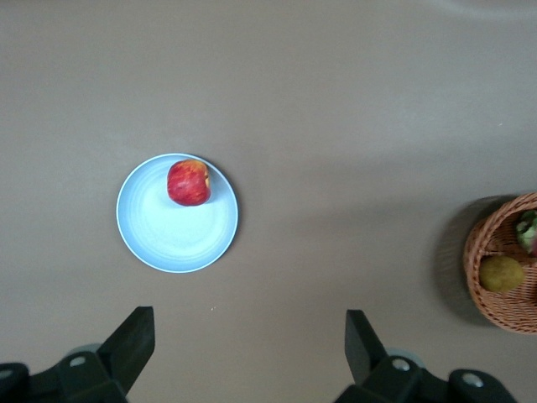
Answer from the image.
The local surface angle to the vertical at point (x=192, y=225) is 89 degrees.
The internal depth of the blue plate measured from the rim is 18 mm.
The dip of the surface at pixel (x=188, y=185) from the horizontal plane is 8 degrees.
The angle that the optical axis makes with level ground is 83 degrees.
